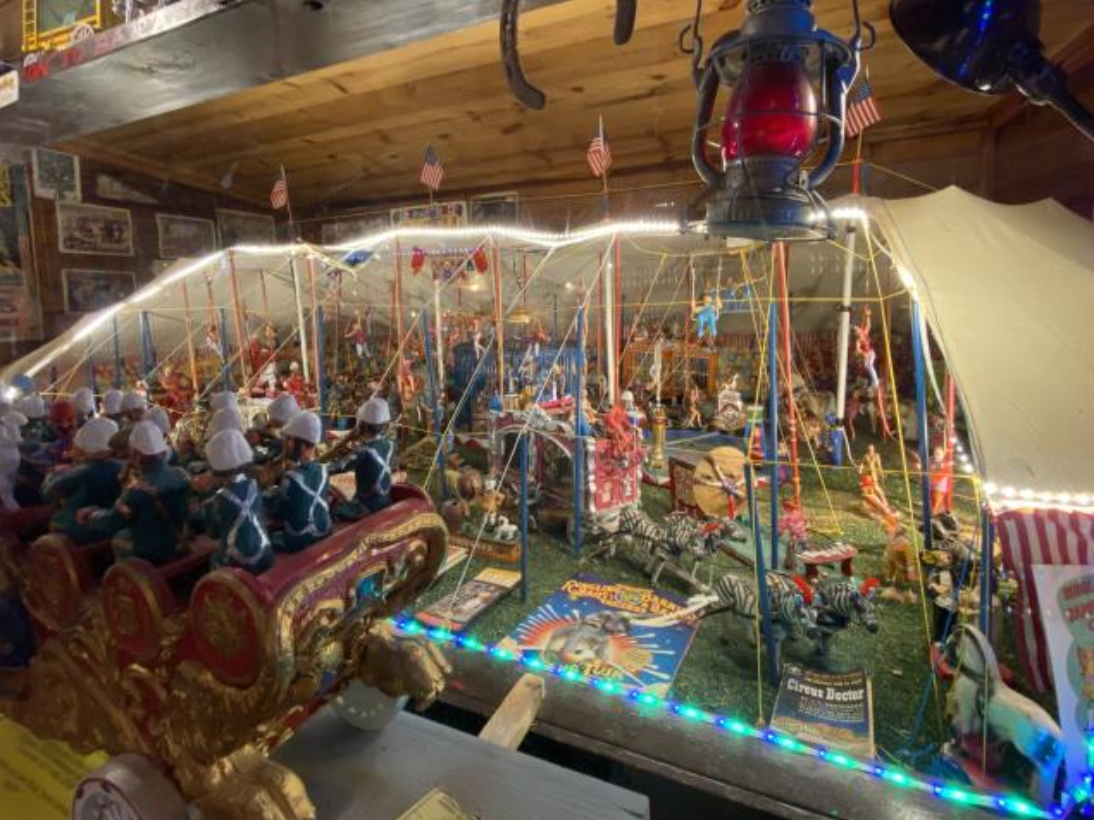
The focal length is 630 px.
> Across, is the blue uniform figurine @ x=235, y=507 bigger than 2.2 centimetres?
yes
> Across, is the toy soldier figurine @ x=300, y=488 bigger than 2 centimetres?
yes
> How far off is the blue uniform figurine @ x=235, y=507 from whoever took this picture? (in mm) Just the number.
503
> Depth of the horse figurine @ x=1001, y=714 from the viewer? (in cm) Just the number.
71.3
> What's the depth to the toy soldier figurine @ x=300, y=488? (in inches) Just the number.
21.3
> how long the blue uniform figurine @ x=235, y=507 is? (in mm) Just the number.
112
